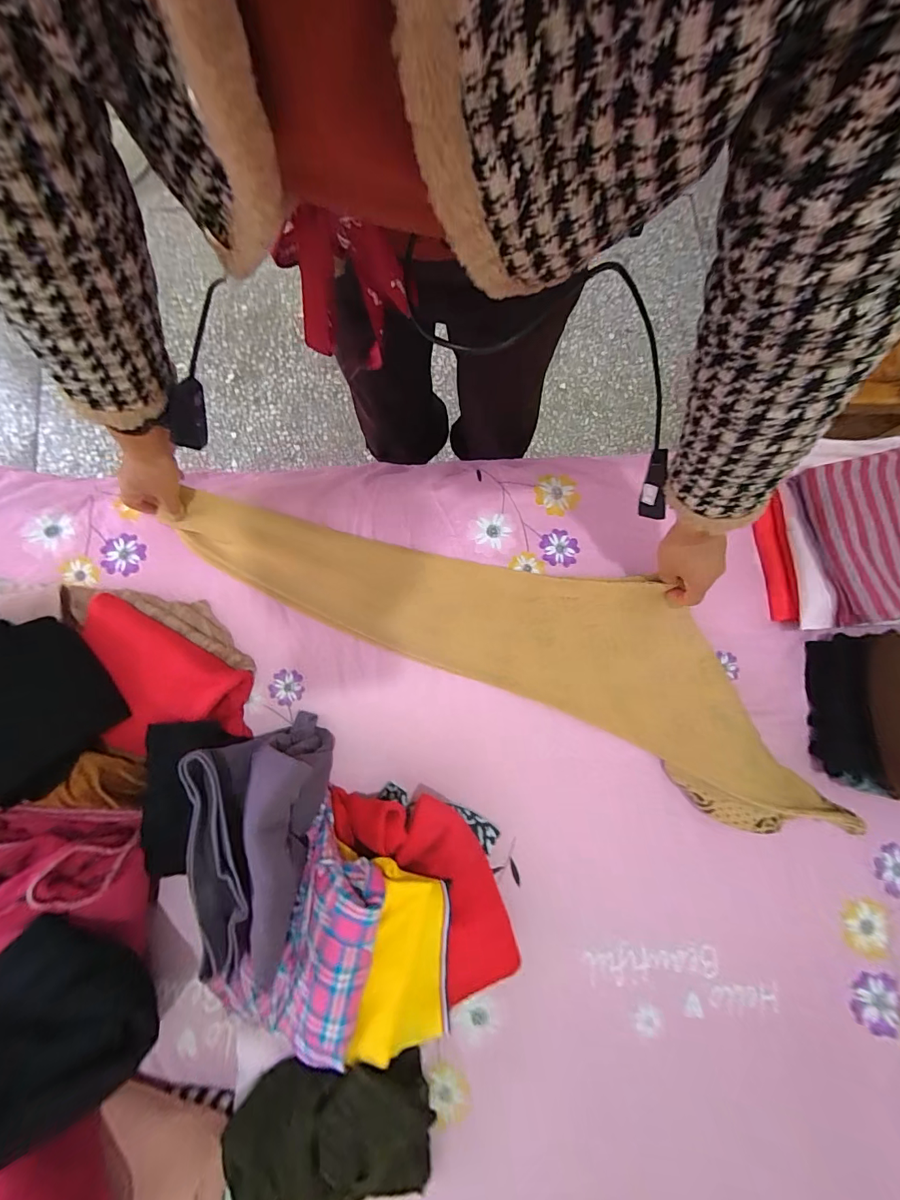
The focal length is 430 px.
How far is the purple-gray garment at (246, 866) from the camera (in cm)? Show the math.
Edge pixels: (299, 712), (262, 989)
Physical span ≈ 31.6 cm
Span in pixels = √((299 - 262)² + (989 - 712)²) = 279 px
Depth = focal length × physical span / span in pixels = 430 × 31.6 / 279 = 48.7 cm
